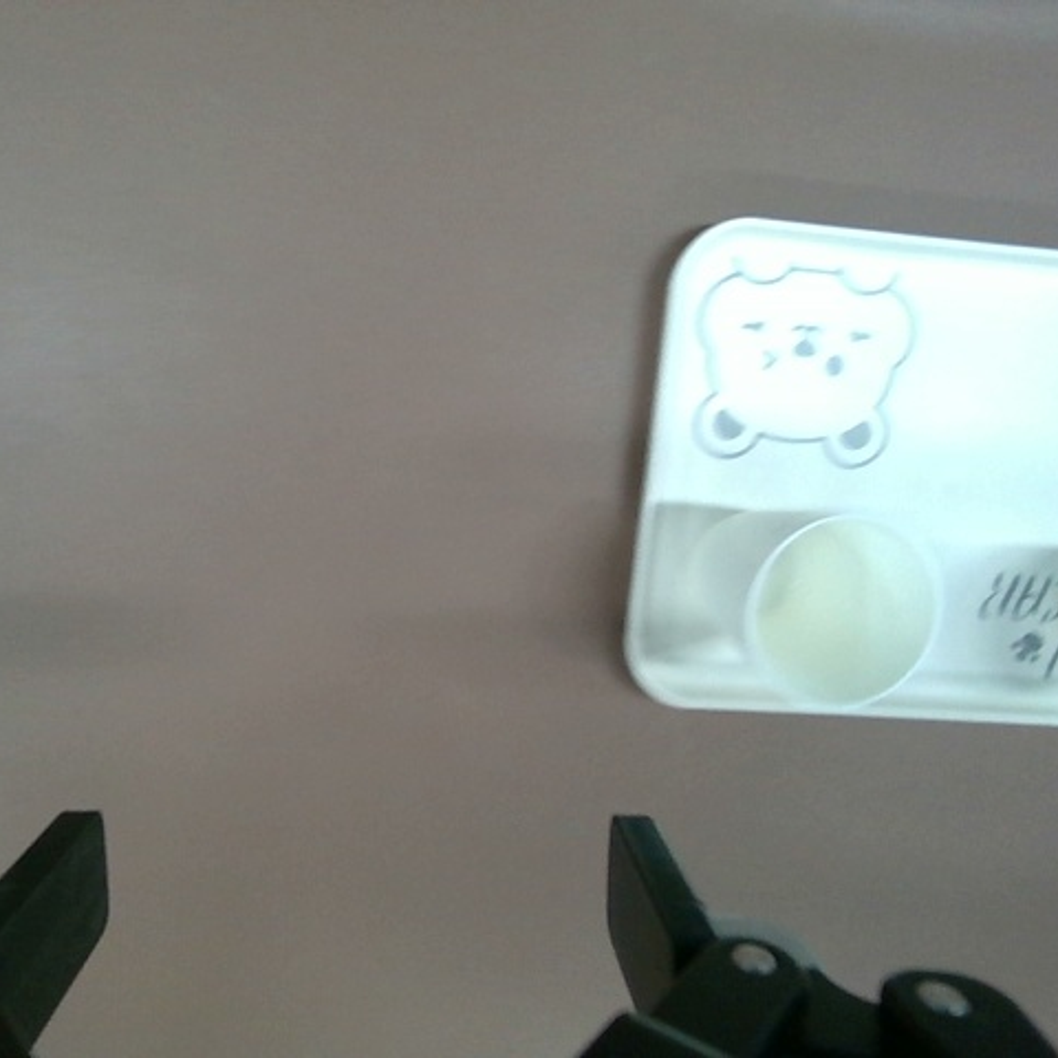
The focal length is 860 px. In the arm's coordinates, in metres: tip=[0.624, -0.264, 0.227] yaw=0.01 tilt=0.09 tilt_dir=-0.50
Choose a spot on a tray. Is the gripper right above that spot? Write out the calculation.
Tray: at (1001, 375)
Where the gripper would land: (350, 609)
Offset right in the image: about 0.306 m
Offset up in the image: about 0.101 m
Image right, in the arm's axes = (cos(yaw), sin(yaw)) = (cos(0.01), sin(0.01)) = (1.000, 0.010)
Image up, in the arm's axes = (-sin(yaw), cos(yaw)) = (-0.010, 1.000)
Move = offset right * image right + offset up * image up = 0.306 * (1.000, 0.010) + 0.101 * (-0.010, 1.000) = (0.305, 0.104) m
Goal = tip + move = (0.624, -0.264) + (0.305, 0.104) = (0.929, -0.160) m
Length of the move = sqrt(0.305^2 + 0.104^2) = 0.322 m
Lined up (within 0.02 m)? 0.322 >= 0.02, so no
